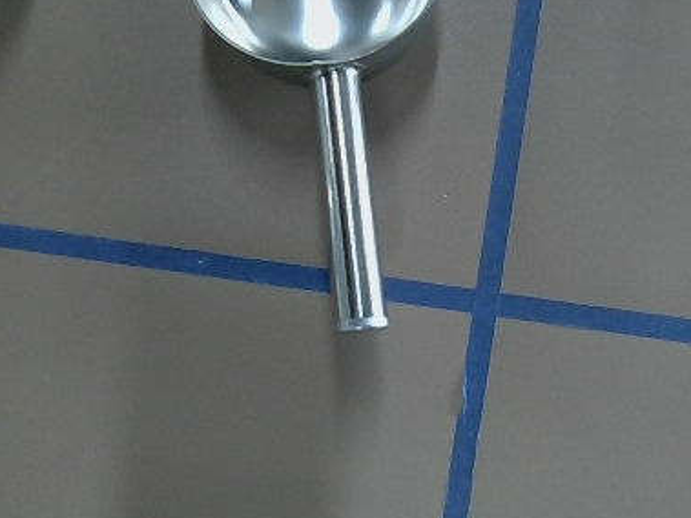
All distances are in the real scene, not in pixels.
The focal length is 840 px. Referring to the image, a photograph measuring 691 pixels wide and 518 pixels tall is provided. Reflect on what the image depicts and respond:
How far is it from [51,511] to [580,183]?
25.5 cm

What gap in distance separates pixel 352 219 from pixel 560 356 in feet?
0.357

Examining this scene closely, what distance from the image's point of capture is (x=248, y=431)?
0.347m

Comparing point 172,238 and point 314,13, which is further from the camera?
point 172,238

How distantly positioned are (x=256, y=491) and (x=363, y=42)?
183 mm

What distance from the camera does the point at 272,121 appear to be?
0.352 m

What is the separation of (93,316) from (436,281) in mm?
142

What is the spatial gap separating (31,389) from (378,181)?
16.6 centimetres

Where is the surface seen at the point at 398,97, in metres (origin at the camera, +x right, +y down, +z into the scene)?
(0.022, -0.066, 0.347)

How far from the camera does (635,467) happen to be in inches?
13.08

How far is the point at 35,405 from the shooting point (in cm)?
35.5

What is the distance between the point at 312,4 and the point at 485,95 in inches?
3.08

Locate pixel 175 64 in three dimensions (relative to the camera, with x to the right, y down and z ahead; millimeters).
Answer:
(-70, -80, 356)

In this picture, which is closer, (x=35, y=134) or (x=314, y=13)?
(x=314, y=13)

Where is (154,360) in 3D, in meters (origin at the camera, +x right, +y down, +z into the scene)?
(-0.078, 0.042, 0.352)

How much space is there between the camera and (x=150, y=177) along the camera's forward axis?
0.355m

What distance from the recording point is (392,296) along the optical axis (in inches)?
13.55

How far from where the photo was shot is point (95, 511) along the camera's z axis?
35.1 cm

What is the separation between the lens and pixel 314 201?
1.144ft

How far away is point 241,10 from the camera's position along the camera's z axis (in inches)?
12.73
